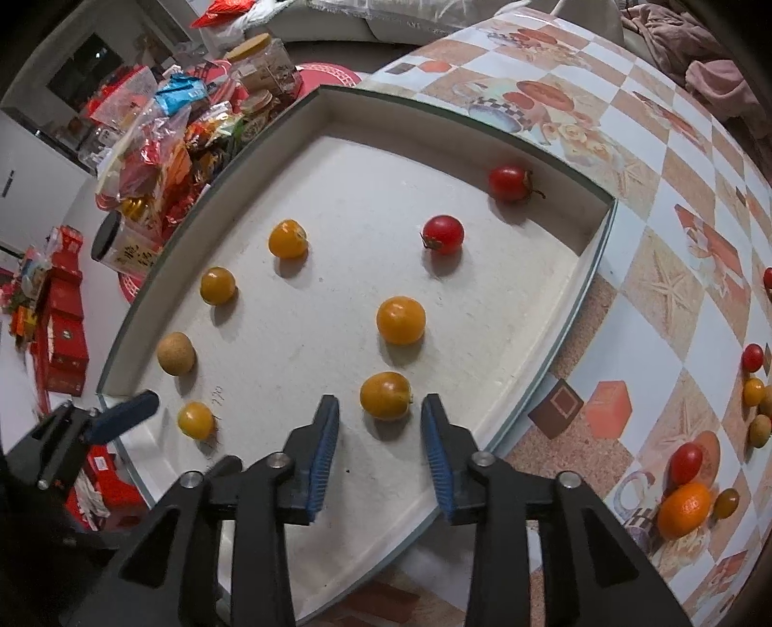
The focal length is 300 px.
To shift a digital zoom from framing the orange-yellow tomato at (288,242) to framing the red tomato at (443,231), which horizontal direction must the view pan in the image, left or right?

Right

An arrow in the image starts at the red tomato at (443,231) and ends at the orange-yellow tomato at (288,242). Ignoring vertical movement, which way does it point, left or right?

Left

